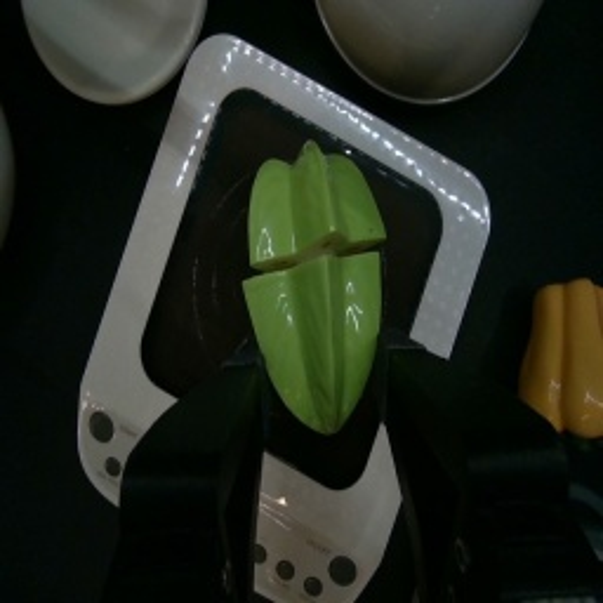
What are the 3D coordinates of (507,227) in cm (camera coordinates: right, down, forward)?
(11.0, -3.0, 19.5)

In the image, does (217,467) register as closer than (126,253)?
Yes

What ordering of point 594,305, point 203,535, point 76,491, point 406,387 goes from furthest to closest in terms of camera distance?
1. point 76,491
2. point 594,305
3. point 406,387
4. point 203,535

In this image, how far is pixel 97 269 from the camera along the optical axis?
7.94 inches

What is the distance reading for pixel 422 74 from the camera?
0.182 metres

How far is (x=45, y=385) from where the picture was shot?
0.202 meters

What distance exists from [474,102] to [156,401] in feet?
0.659

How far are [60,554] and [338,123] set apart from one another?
225 mm

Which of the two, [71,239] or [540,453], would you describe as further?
[71,239]

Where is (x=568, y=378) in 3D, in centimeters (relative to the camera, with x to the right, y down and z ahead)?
(12.5, 2.6, 17.1)

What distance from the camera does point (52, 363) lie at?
20.2cm

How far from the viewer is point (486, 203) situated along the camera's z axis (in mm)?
175

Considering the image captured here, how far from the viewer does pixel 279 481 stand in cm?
17.7

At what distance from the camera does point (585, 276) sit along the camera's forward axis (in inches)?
7.62

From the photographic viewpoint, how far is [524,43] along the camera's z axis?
19.7 cm

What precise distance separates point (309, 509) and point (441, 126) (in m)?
0.164

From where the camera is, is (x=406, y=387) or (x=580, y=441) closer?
(x=406, y=387)

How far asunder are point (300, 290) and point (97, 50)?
166 millimetres

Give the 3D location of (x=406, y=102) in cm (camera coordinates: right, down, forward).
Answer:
(5.6, -8.1, 19.7)

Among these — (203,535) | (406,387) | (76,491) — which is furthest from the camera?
(76,491)

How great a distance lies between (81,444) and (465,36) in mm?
234

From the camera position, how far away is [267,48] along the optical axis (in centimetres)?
20.3

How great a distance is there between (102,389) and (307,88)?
146 mm
